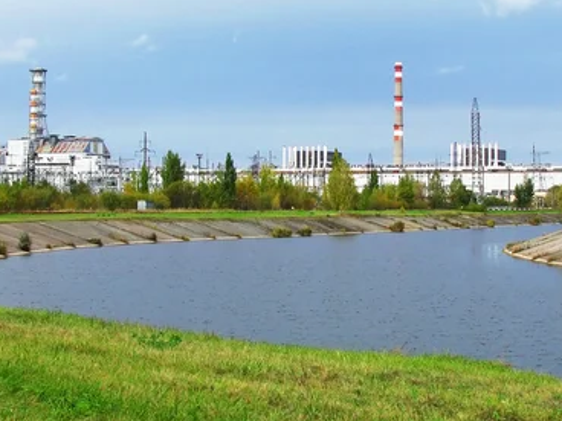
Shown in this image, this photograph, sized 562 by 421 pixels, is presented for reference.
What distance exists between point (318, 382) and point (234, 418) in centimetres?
385

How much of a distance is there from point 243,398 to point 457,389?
3938 mm

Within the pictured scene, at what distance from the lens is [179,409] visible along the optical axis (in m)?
8.26

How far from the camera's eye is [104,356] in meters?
12.5

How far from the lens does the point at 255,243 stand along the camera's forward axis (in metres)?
79.0

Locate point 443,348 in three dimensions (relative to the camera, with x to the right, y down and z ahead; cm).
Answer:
(407, 346, 2243)

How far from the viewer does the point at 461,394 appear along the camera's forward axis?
37.8 ft

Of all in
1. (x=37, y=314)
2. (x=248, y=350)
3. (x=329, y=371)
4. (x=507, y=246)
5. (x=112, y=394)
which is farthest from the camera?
(x=507, y=246)

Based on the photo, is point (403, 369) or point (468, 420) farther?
point (403, 369)

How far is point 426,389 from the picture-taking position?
11886 millimetres

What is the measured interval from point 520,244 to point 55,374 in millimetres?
63442

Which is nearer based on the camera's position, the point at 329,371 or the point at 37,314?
the point at 329,371

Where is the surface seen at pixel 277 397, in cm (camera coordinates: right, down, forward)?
(-4, 199, 971)

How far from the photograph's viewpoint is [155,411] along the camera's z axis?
26.6 feet

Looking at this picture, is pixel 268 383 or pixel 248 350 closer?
pixel 268 383

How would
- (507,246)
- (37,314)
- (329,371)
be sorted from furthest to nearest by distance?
(507,246) → (37,314) → (329,371)

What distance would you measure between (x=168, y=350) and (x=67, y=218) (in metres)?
68.7

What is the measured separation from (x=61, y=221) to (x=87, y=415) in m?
72.1

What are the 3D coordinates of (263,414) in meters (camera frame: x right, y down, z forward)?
(-0.16, 1.92, 8.59)

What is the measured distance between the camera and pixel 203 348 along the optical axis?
50.9 ft

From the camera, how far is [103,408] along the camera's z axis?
817 cm

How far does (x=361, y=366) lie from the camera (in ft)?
46.5

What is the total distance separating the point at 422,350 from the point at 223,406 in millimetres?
14042
